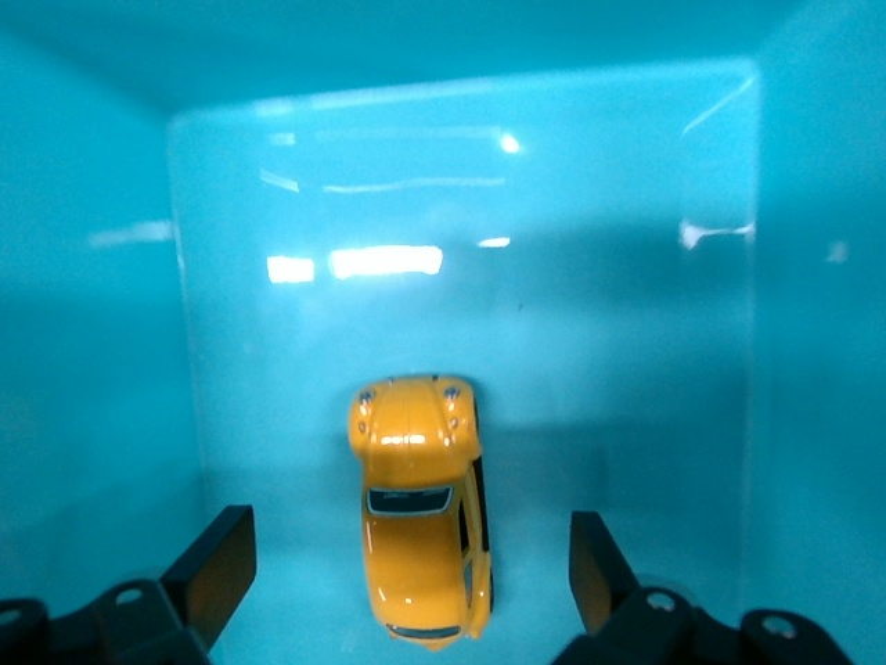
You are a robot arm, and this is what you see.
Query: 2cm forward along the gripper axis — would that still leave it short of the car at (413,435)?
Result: Yes
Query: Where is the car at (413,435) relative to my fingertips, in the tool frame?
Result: Left 0.2cm, up 2.5cm, forward 3.0cm
